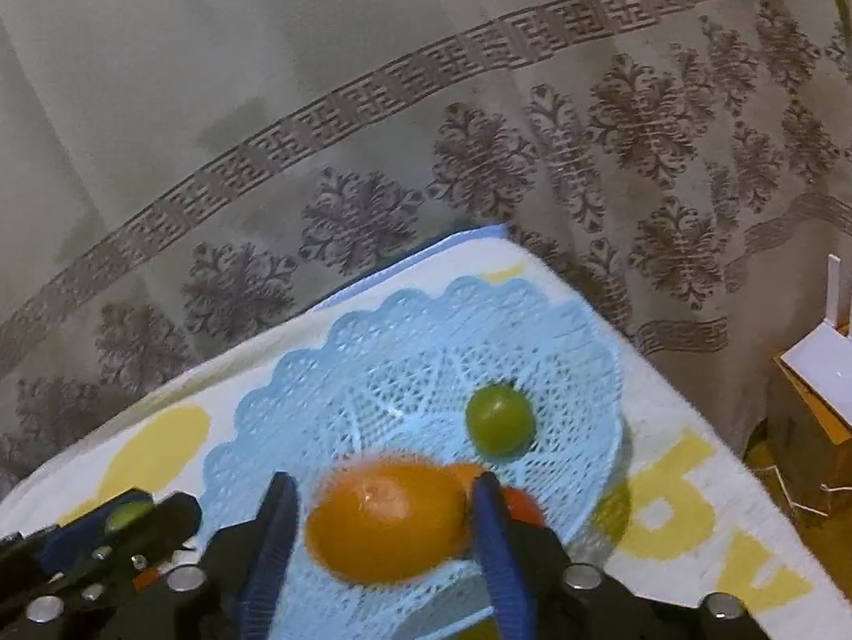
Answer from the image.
What width must the gripper clear to close on the green tomato at [497, 414] in cm? Roughly is fine. Digits only.
Answer:
3
Calculate the distance from the light blue basket at [391, 378] to the green tomato at [497, 414]. (in cm) Roughly is fine. Digits only.
Answer:
9
Of the two, the green tomato at [497, 414] and the light blue basket, which is closest to the camera?
Answer:
green tomato
